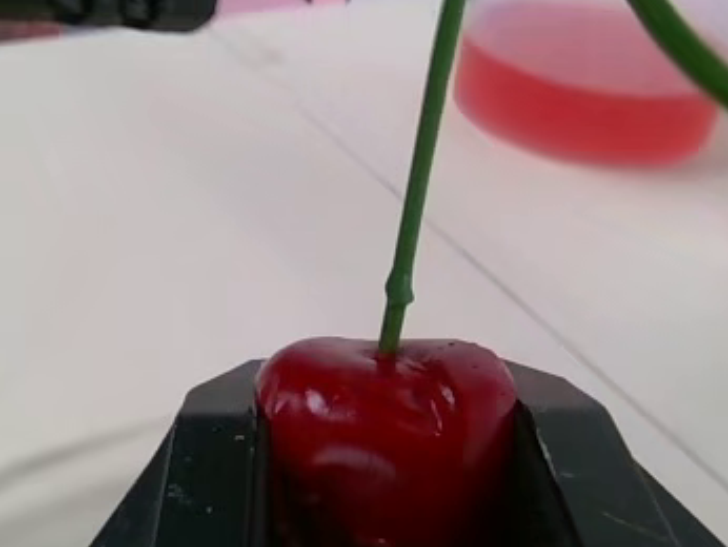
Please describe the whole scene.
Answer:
A shiny, dark red cherry with a green stem is held between two black gripper fingers in the foreground. Behind it is a pale surface with a thin dark line running across it, and a blurry round, red, translucent object sits at the upper right. Part of a dark object shows at the top left, and a curved green piece like another stem enters at the top right.
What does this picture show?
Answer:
It shows a close-up of a glossy red cherry with a green stem between the black fingers of a gripper, above a pale surface.
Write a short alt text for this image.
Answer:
A black gripper holds a red cherry with a green stem over a whitish surface.
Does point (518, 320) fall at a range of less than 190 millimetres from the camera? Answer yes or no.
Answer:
No
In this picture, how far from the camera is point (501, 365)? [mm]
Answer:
Approx. 84 millimetres
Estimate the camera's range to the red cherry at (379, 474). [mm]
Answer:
Approx. 72 millimetres
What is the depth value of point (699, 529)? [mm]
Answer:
Approx. 65 millimetres
